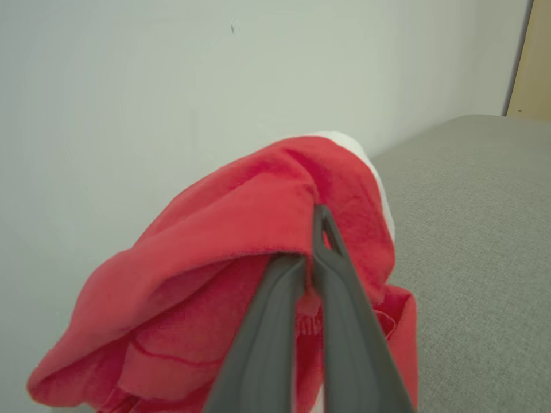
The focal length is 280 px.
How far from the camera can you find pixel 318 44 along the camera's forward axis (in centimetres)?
42.2

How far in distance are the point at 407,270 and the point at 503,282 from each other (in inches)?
3.21

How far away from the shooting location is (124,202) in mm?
345

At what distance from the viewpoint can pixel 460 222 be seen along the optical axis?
315 mm

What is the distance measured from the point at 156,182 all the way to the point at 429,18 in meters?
0.619

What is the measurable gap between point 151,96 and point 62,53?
0.280ft

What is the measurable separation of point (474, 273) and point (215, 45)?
0.376 m

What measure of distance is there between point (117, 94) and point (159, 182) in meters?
0.107

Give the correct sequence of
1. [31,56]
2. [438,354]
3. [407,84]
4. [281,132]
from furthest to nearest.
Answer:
[407,84], [281,132], [31,56], [438,354]

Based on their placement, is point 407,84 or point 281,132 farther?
point 407,84

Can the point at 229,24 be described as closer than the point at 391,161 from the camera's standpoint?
Yes

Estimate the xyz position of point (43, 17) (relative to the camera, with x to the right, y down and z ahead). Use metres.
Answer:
(-0.202, -0.165, 0.247)

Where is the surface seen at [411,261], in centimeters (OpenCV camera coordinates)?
(13.5, 5.5, 27.4)

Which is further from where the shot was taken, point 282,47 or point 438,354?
point 282,47

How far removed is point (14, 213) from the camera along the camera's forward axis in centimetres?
29.2

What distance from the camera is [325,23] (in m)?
0.412

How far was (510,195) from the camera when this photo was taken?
0.350 metres

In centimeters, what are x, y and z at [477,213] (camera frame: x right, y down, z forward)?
(24.4, 0.8, 32.6)

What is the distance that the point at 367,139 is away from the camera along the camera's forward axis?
1.858 ft

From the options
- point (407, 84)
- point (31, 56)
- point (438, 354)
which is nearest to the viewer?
point (438, 354)

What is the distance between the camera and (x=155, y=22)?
11.80 inches

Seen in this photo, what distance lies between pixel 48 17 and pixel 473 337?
439 millimetres

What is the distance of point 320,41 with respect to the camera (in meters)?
0.422
